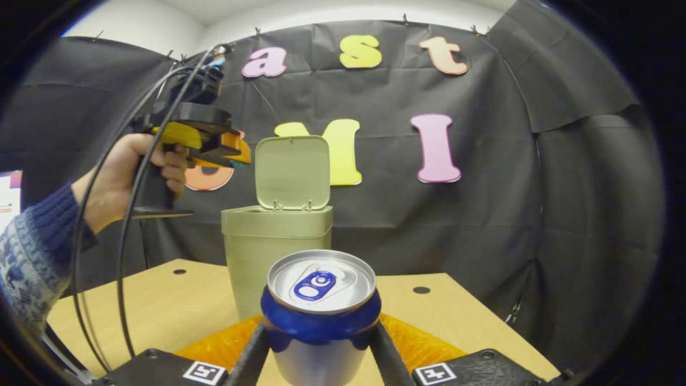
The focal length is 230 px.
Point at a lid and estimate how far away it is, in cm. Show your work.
Location: (290, 156)
Edges: (255, 174), (330, 172)
Apparent size = √((330 − 255)² + (174 − 172)²) = 75 px
Actual size ≈ 19.0 cm
Distance = focal length × actual size / apparent size = 230 × 19.0 / 75 = 58.3 cm
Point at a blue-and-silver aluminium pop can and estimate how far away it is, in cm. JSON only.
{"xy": [319, 299], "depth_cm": 9.8}
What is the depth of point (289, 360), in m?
0.10
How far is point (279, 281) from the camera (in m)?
0.11
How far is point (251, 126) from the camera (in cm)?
88.9
